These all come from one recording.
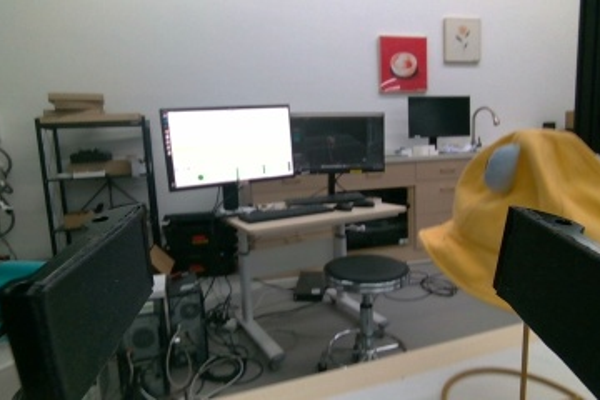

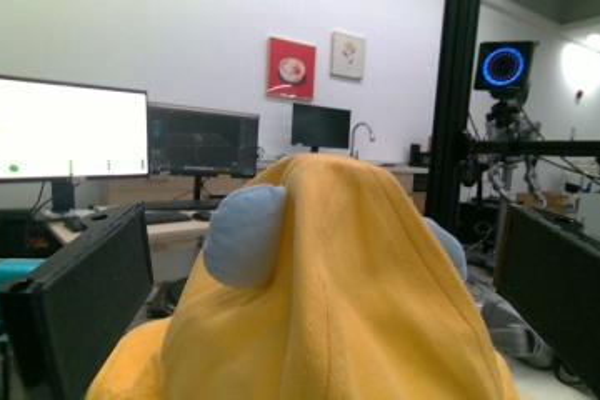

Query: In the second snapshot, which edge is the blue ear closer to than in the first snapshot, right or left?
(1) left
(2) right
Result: (1) left
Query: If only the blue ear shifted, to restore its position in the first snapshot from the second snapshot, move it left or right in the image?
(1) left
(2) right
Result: (2) right
